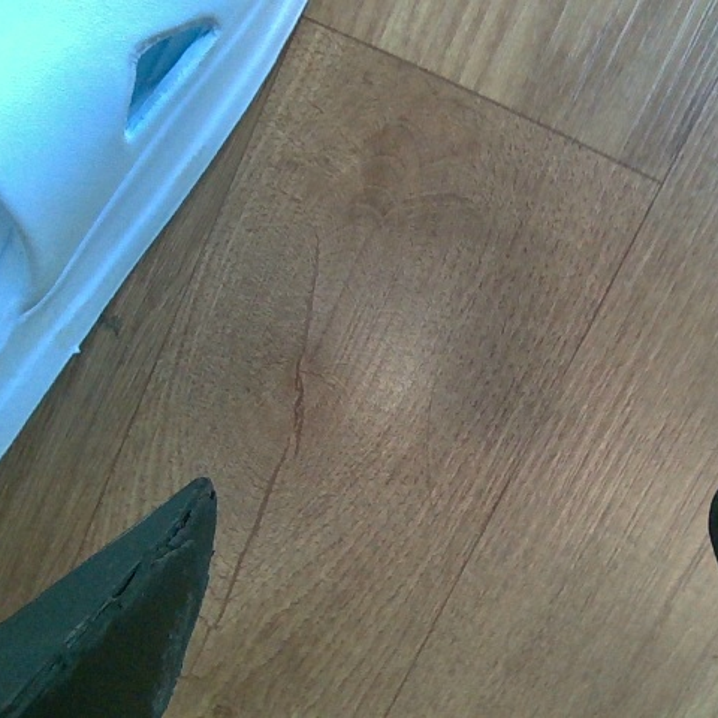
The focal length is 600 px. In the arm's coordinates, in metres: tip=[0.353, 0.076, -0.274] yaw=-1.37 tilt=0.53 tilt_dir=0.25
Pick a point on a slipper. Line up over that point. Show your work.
Slipper: at (87, 111)
Spot straight below the gripper: (448, 449)
Error right in the image ≈ -0.075 m
Error up in the image ≈ 0.071 m
Image right, in the arm's axes = (cos(yaw), sin(yaw)) = (cos(-1.37), sin(-1.37)) = (0.199, -0.980)
Image up, in the arm's axes = (-sin(yaw), cos(yaw)) = (0.980, 0.199)
Move = error right · image right + error up · image up = -0.075 · (0.199, -0.980) + 0.071 · (0.980, 0.199) = (0.055, 0.088) m
New position = tip + move = (0.353, 0.076) + (0.055, 0.088) = (0.408, 0.164) m
Length of the move = √(0.055² + 0.088²) = 0.104 m
Lined up before moving (within 0.02 m)? 0.104 ≥ 0.02, so no
